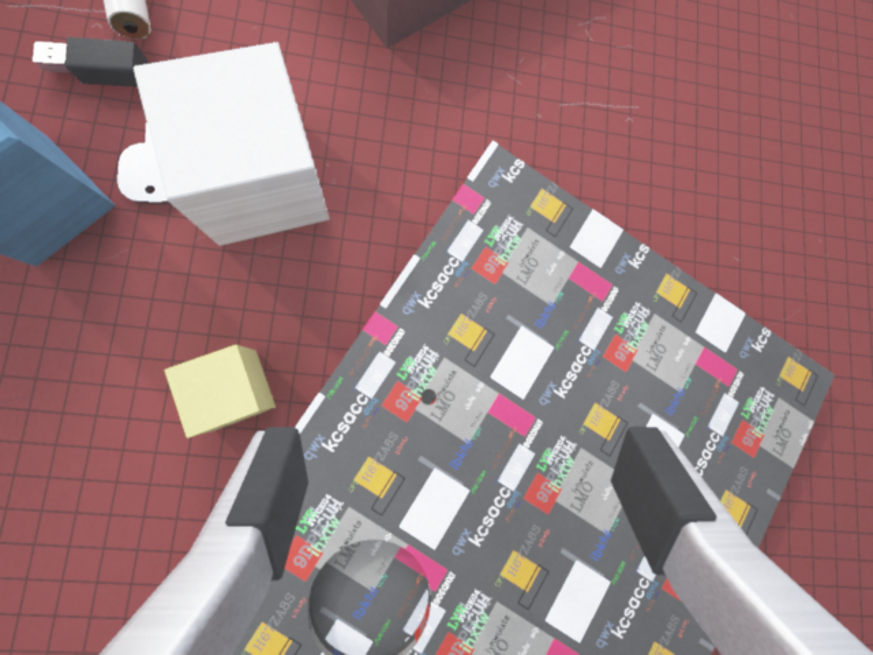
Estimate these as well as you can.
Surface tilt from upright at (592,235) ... 90°
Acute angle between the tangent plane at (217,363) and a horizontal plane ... 0°
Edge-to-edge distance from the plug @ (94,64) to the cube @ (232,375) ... 11.8 cm
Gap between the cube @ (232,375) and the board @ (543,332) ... 1.2 cm
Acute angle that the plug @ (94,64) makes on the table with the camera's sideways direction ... 1°
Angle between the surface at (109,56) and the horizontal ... 0°
